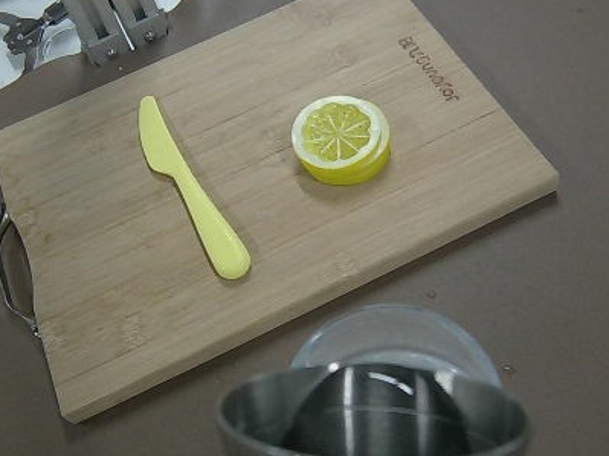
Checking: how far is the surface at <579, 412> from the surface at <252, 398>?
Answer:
About 21.3 cm
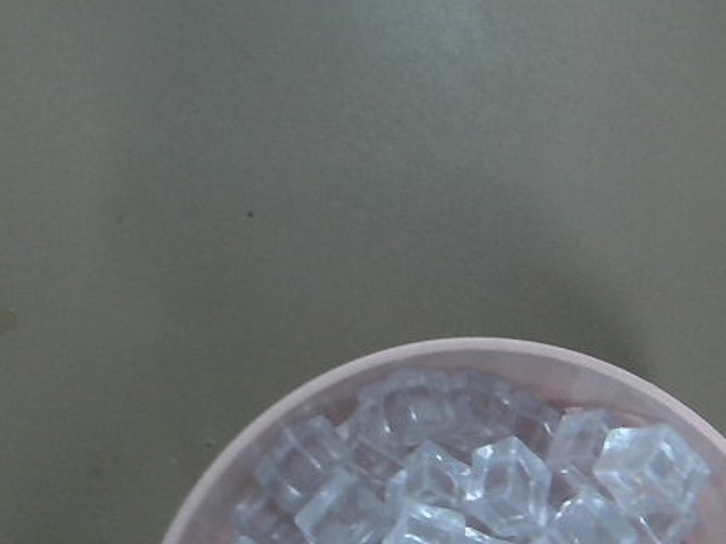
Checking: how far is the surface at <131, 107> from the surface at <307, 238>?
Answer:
About 9.4 cm
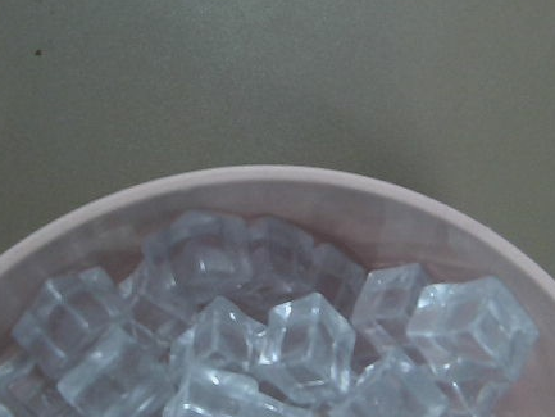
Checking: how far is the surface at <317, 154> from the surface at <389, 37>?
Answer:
About 5.6 cm
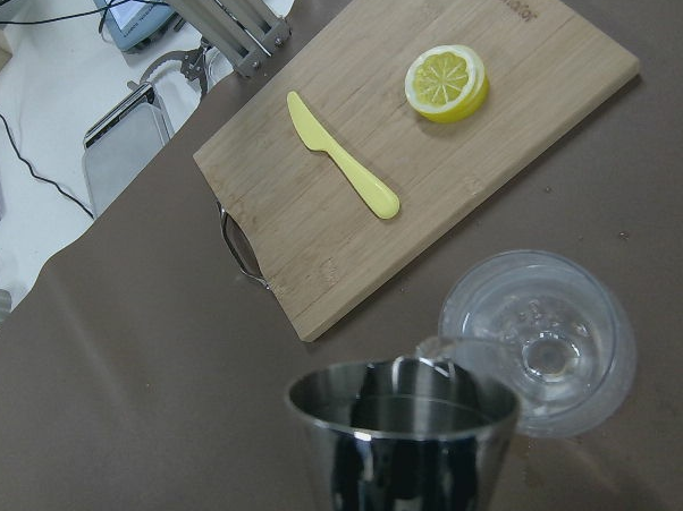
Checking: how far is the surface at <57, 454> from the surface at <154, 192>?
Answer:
About 29.5 cm
